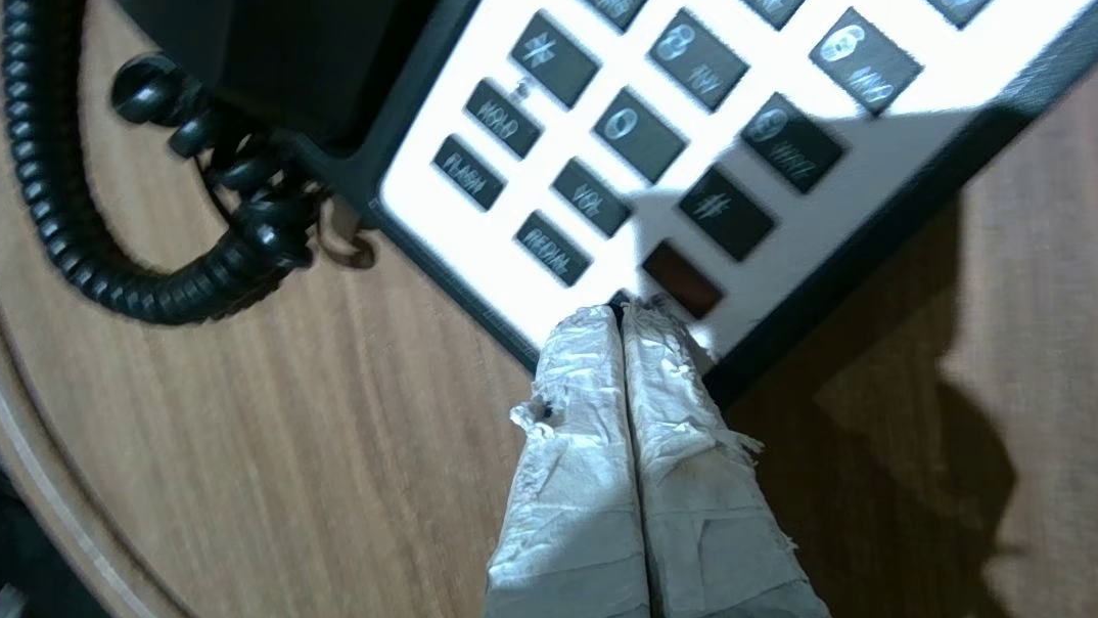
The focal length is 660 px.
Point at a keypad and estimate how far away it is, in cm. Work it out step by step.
Location: (687, 51)
Endpoints: (664, 31), (730, 89)
Size in the image = √((730 − 664)² + (89 − 31)²) = 88 px
Actual size ≈ 1.4 cm
Depth = focal length × actual size ÷ size in the image = 660 × 1.4 ÷ 88 = 10.5 cm
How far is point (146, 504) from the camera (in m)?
0.217
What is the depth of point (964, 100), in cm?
9.5
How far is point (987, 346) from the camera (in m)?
0.140
